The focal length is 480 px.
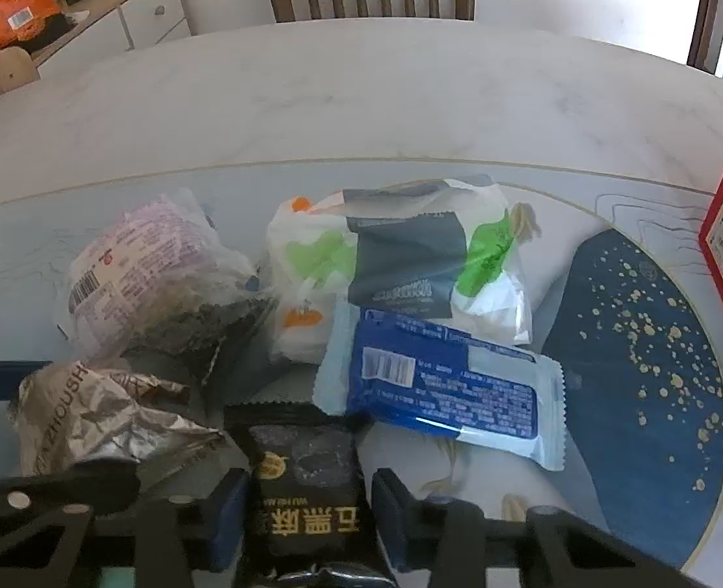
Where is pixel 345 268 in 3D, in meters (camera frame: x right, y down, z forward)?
(-0.006, -0.010, 0.197)

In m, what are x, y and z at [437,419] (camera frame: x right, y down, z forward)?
(0.027, 0.043, 0.162)

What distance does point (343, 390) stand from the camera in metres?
0.163

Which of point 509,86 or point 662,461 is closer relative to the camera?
point 662,461

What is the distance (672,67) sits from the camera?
0.432 meters

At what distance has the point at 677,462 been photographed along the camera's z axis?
16.4 cm

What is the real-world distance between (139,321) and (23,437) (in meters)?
0.070

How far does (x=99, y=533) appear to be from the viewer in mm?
72

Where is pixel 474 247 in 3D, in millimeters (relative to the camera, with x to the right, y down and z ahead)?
(44, -19, 187)

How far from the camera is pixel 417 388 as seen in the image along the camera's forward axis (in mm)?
167

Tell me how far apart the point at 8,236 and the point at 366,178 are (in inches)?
10.54

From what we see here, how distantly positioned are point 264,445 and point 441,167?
8.37 inches

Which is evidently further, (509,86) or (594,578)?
(509,86)

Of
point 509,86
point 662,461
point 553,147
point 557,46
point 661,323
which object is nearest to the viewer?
point 662,461

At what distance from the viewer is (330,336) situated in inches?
7.65

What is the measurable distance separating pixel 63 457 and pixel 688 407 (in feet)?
0.846

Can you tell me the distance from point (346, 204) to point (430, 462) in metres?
0.110

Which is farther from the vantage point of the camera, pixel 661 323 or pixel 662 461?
pixel 661 323

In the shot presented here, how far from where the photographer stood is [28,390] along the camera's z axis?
0.501 ft

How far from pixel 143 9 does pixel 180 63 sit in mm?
570

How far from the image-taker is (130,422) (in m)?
0.144

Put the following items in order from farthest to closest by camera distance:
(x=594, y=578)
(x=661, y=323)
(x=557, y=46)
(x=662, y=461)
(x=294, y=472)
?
(x=557, y=46) → (x=661, y=323) → (x=662, y=461) → (x=294, y=472) → (x=594, y=578)

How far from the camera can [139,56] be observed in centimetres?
50.3
